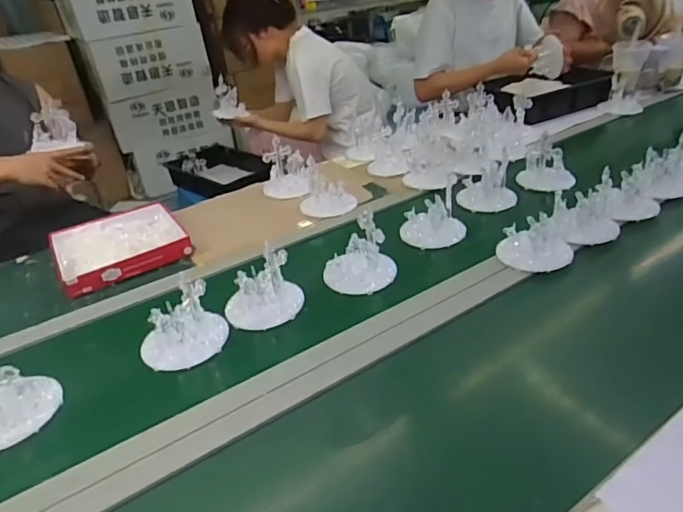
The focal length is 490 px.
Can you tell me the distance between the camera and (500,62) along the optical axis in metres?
1.45

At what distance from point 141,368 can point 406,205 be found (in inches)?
22.70

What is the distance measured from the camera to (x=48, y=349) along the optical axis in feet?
2.64

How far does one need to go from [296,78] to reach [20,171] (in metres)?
0.86

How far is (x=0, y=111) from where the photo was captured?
1340 millimetres

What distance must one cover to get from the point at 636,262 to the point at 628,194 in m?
0.17

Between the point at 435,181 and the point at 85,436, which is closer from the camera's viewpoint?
the point at 85,436

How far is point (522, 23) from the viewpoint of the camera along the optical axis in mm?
1648

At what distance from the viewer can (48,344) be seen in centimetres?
81.4

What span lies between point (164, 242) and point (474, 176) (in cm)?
68.6

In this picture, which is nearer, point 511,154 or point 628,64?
point 511,154

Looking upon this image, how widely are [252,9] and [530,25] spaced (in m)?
0.94

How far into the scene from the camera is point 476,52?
1.59 meters

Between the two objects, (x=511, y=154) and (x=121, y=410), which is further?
(x=511, y=154)

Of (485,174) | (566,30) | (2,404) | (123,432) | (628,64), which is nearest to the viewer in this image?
(2,404)

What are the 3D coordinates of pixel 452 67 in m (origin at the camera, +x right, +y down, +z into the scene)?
(0.365, -0.617, 1.595)

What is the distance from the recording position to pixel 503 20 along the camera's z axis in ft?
5.11

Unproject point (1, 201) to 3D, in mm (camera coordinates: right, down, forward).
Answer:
(-857, -137, 1283)

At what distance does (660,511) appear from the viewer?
477mm

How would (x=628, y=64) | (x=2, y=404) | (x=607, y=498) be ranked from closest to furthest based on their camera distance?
(x=607, y=498) < (x=2, y=404) < (x=628, y=64)

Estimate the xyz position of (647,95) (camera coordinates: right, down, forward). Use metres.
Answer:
(0.949, -0.499, 1.484)

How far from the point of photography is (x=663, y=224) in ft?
3.05
